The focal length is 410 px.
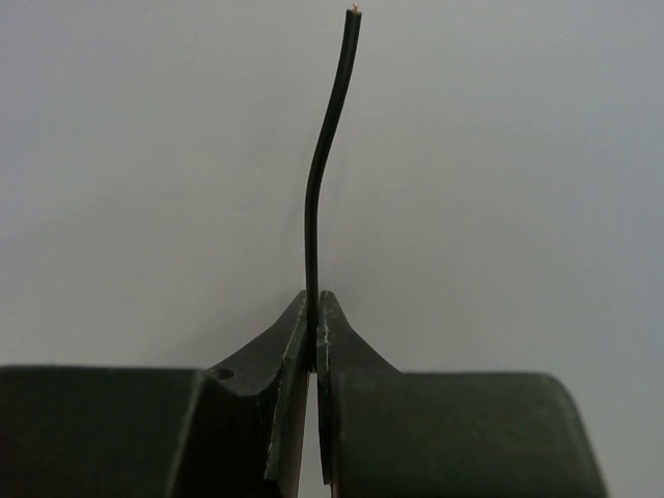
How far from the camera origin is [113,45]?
0.147 meters

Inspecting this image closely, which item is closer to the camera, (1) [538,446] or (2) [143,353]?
(1) [538,446]

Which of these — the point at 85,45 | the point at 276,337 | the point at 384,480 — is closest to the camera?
the point at 384,480

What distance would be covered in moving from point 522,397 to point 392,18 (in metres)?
0.159

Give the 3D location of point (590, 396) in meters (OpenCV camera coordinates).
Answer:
(0.107, 0.059, 0.166)

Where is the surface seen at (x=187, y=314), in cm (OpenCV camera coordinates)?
(-5.7, 2.4, 16.0)

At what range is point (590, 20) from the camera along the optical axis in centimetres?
15.5

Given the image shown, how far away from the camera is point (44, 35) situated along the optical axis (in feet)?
0.480

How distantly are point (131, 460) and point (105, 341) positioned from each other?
153 millimetres

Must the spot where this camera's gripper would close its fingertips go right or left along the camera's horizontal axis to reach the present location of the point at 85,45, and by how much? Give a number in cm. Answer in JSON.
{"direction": "left", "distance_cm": 8.4}

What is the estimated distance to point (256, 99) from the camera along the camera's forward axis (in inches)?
5.94

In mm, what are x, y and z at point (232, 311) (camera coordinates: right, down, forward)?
(-39, 22, 161)

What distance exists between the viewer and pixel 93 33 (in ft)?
0.482

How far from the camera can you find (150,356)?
16.3 centimetres

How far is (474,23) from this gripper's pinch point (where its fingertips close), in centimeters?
12.2

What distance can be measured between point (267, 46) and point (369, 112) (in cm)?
4.5

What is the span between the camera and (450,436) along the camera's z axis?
0.032m

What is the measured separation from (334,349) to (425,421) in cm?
5.9

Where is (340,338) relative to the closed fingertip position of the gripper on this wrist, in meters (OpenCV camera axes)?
(0.008, 0.003, -0.052)

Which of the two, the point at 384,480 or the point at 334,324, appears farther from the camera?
the point at 334,324

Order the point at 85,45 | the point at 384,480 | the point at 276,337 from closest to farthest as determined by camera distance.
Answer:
1. the point at 384,480
2. the point at 276,337
3. the point at 85,45

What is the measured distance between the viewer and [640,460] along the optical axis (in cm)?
16.7

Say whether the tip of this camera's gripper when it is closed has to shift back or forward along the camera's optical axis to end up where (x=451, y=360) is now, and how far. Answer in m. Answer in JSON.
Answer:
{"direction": "forward", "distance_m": 0.019}

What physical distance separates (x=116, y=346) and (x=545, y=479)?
0.552 ft

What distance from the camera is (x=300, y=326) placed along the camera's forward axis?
0.106m

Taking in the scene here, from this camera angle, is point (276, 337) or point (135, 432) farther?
point (276, 337)

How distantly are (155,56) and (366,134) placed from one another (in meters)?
0.084
